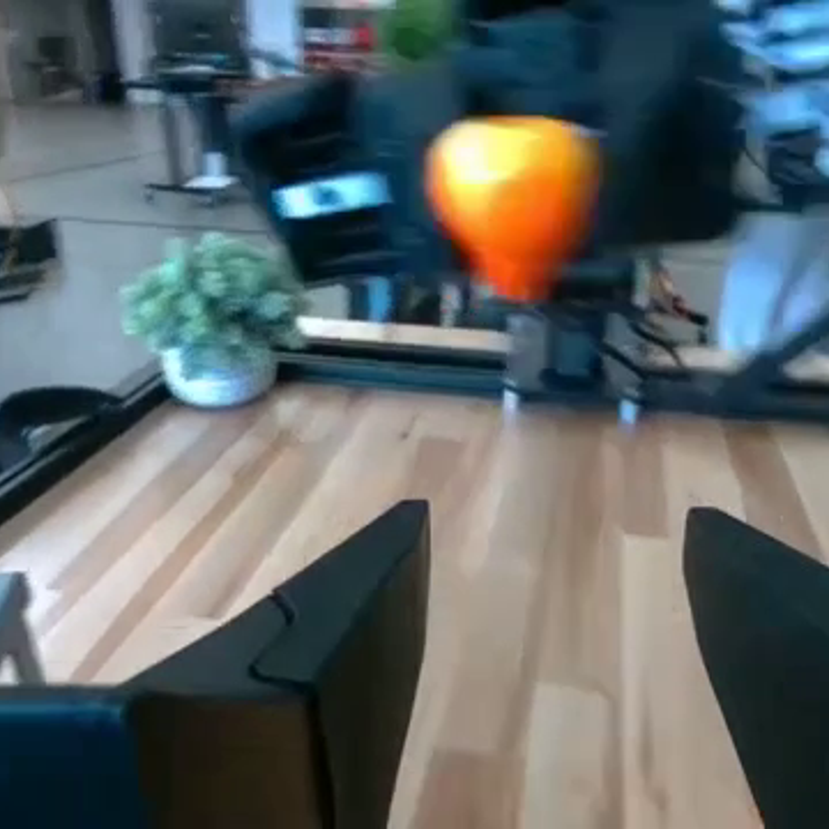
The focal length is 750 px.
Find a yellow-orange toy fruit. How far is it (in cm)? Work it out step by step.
Location: (512, 164)
Endpoints: (512, 118), (512, 298)
Span in pixels = 298 − 118 = 180 px
Actual span ≈ 3.4 cm
Depth = focal length × actual span / span in pixels = 750 × 3.4 / 180 = 14.2 cm
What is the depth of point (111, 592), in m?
0.435
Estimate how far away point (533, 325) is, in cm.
73.3
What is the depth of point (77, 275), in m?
4.199
